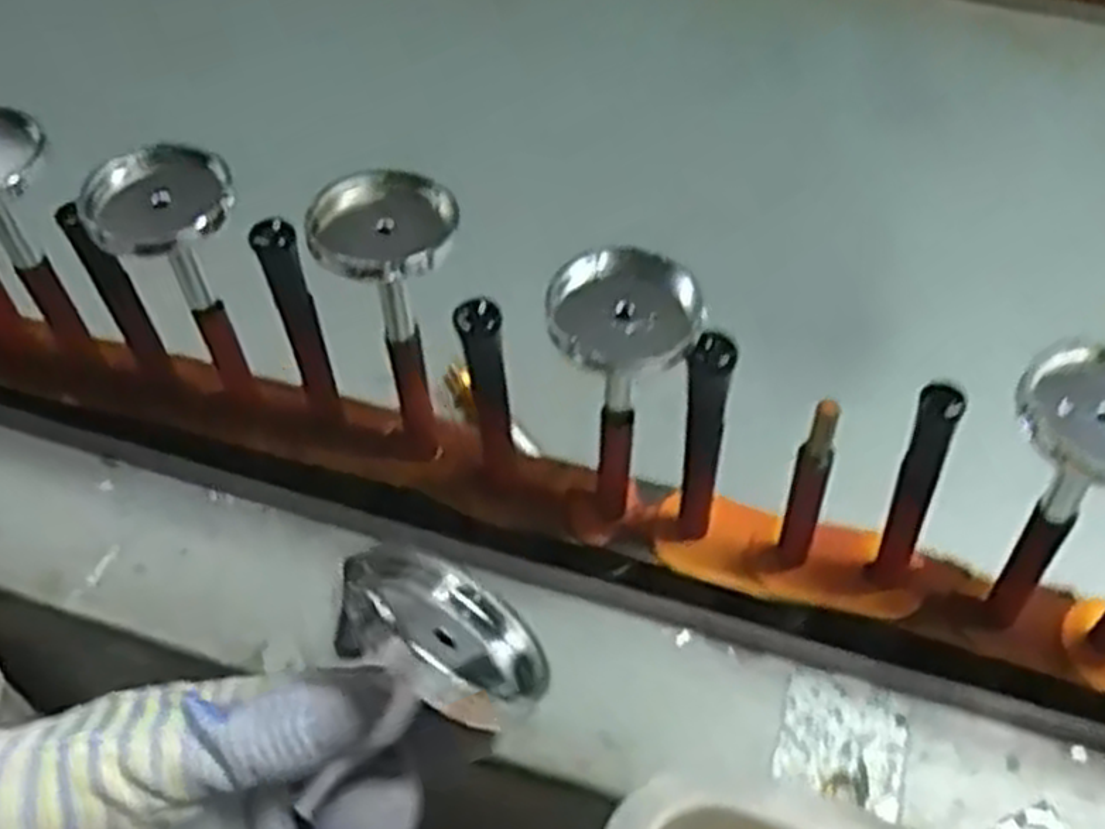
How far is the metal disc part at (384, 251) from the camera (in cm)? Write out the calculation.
Endpoints: (389, 169), (389, 341)
Physical size ≈ 8.2 cm
Apparent size = 341 - 169 = 172 px
Focal length ≈ 1070 px
Depth = focal length * physical size / apparent size = 1070 * 8.2 / 172 = 51.0 cm
